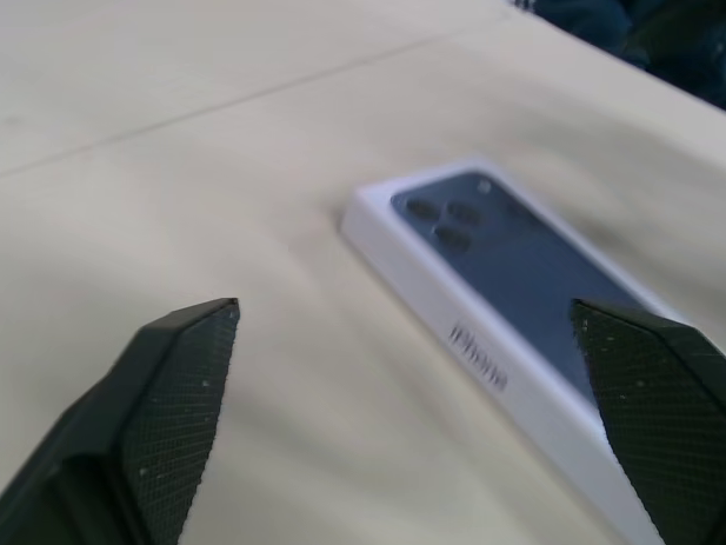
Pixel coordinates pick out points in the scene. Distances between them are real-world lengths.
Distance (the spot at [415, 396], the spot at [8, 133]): 0.22 metres
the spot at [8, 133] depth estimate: 0.22 metres
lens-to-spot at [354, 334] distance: 0.19 metres
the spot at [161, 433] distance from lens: 0.06 metres
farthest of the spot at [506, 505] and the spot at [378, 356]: The spot at [378, 356]
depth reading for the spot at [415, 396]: 0.18 metres
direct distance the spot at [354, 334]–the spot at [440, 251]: 0.05 metres
